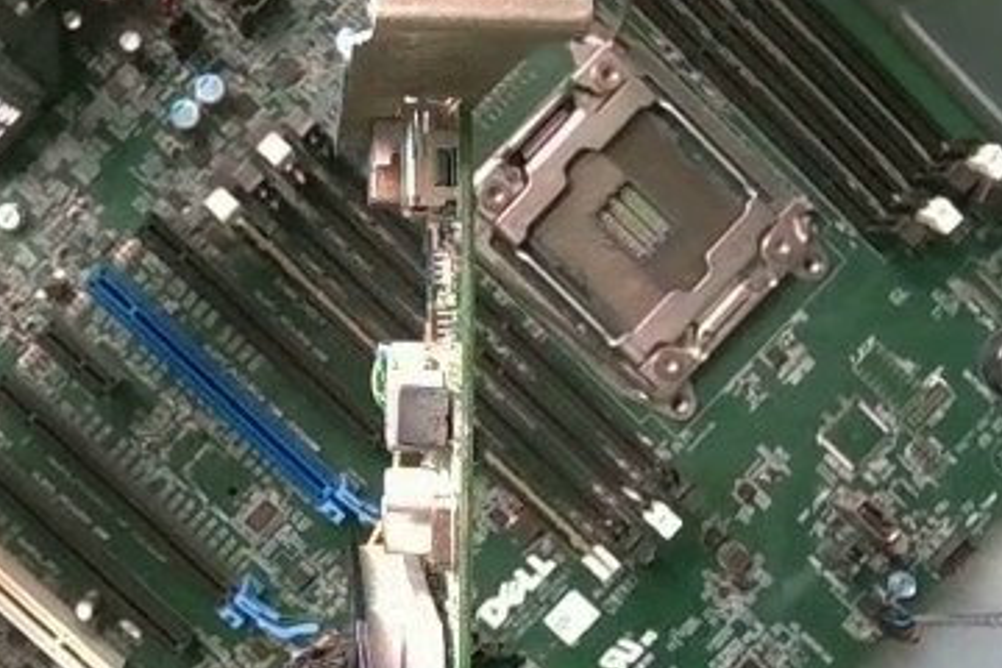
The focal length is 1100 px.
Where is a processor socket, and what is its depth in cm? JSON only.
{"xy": [635, 221], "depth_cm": 31.1}
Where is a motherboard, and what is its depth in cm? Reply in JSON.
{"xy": [772, 360], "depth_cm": 31.7}
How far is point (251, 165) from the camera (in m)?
0.31
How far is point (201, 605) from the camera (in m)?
0.32
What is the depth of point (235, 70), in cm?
30.7
